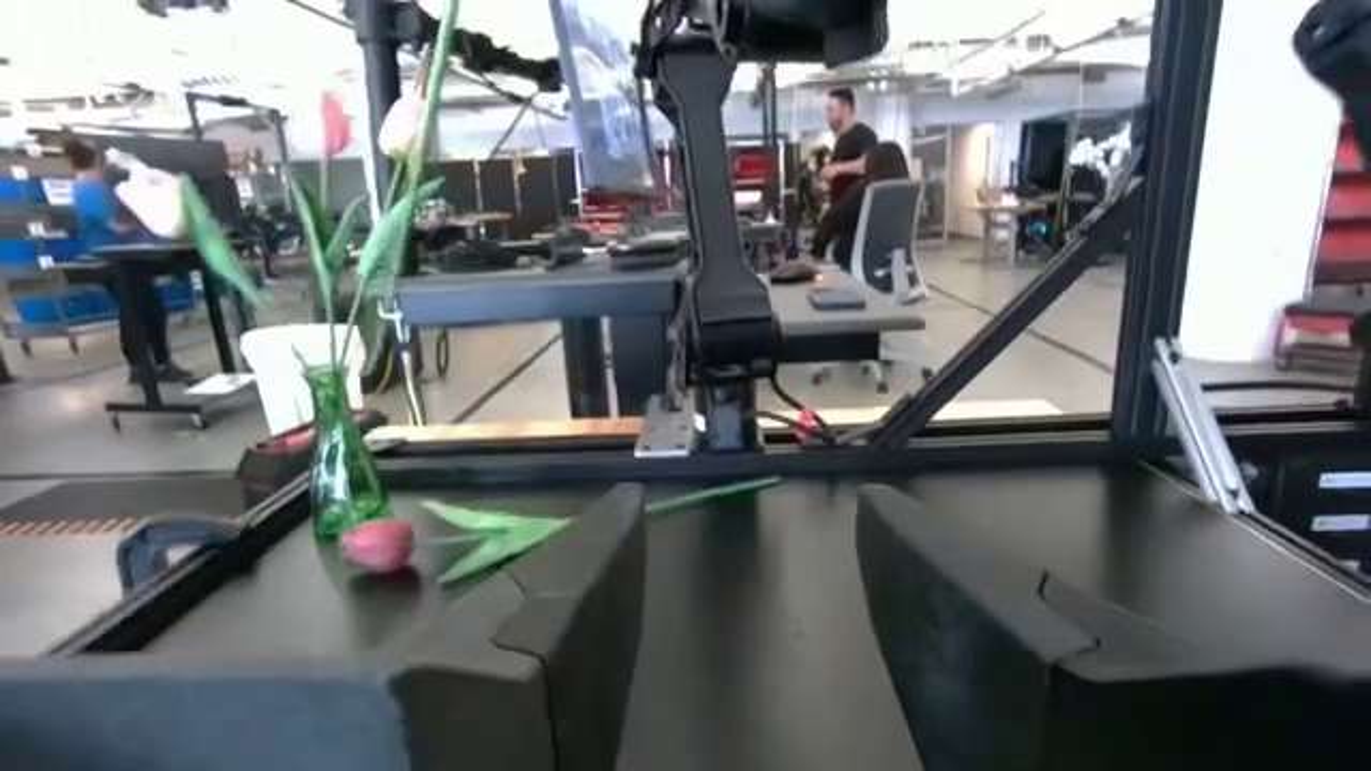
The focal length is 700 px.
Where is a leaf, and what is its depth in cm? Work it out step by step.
Location: (206, 234)
Opposite edges: (181, 192), (246, 300)
Apparent size = sqrt((246 - 181)^2 + (300 - 192)^2) = 126 px
Actual size ≈ 8.2 cm
Depth = focal length * actual size / apparent size = 700 * 8.2 / 126 = 45.6 cm
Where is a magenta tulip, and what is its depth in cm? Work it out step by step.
Location: (378, 542)
Opposite edges: (339, 546), (414, 546)
Apparent size = 414 - 339 = 75 px
Actual size ≈ 4.9 cm
Depth = focal length * actual size / apparent size = 700 * 4.9 / 75 = 45.7 cm
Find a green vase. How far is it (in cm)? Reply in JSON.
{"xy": [350, 502], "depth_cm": 53.6}
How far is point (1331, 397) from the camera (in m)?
0.665
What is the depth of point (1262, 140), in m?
3.365
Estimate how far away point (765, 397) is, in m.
0.980
